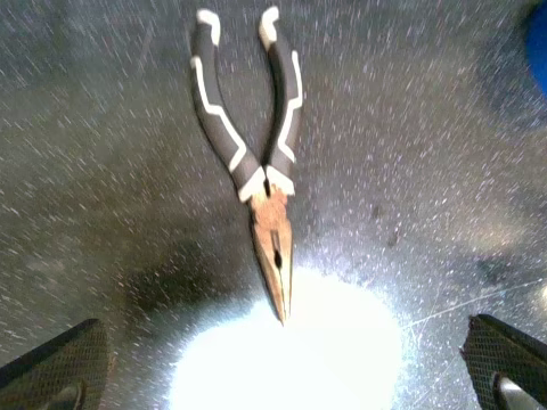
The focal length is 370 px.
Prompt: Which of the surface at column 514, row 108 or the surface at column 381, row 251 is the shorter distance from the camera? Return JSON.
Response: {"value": "surface at column 381, row 251"}

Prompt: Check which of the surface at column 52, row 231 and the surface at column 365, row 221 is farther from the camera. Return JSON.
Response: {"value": "surface at column 365, row 221"}

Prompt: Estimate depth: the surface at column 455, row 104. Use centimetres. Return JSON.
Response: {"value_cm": 24.2}

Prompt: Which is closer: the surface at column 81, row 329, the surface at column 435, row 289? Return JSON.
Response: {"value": "surface at column 81, row 329"}

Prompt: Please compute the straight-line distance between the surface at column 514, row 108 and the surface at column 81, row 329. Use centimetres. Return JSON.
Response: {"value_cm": 28.9}

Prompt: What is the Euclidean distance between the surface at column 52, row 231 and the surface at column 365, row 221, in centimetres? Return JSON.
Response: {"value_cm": 16.5}

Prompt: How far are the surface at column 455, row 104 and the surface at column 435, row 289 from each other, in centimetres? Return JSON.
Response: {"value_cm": 12.2}

